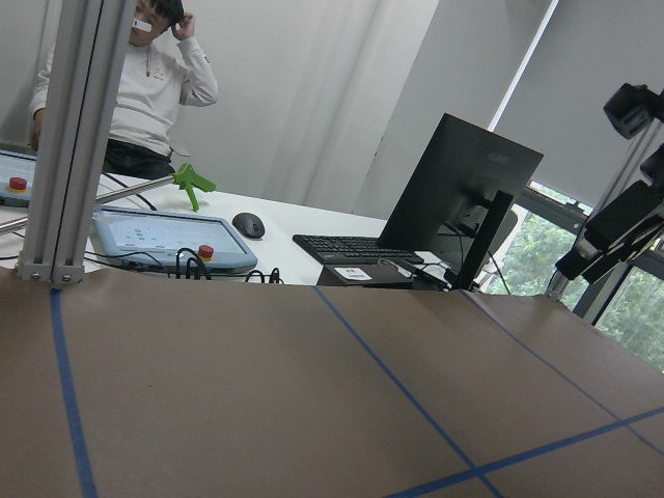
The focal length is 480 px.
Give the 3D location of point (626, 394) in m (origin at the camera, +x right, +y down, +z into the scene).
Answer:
(0.568, 0.278, 0.926)

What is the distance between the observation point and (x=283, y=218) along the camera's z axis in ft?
4.64

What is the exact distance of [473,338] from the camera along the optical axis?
899mm

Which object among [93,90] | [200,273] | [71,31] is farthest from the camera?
[200,273]

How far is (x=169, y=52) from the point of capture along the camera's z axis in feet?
6.95

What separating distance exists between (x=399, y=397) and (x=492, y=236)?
25.07 inches

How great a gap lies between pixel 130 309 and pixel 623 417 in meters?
0.82

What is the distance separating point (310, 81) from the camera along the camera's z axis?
2648 millimetres

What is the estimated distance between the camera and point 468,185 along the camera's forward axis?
112.3 cm

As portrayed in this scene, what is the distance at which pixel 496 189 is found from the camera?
1.23m

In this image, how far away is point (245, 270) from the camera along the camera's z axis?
3.297 feet

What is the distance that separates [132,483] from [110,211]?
2.385 feet

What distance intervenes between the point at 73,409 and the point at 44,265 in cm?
20.9

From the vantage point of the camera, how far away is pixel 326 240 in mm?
1339

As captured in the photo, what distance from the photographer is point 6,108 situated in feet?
6.75

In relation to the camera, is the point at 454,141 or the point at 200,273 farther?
the point at 454,141

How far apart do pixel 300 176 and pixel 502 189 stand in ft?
5.43

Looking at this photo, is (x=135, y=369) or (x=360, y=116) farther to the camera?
(x=360, y=116)

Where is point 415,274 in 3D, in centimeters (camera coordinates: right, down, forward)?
(21.5, 6.0, 124.3)

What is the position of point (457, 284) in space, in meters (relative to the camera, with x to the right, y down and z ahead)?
(0.312, 0.084, 1.201)

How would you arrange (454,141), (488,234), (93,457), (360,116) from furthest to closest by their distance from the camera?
(360,116)
(488,234)
(454,141)
(93,457)

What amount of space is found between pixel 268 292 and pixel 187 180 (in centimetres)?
56.1

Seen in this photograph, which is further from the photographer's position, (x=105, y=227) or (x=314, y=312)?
(x=105, y=227)
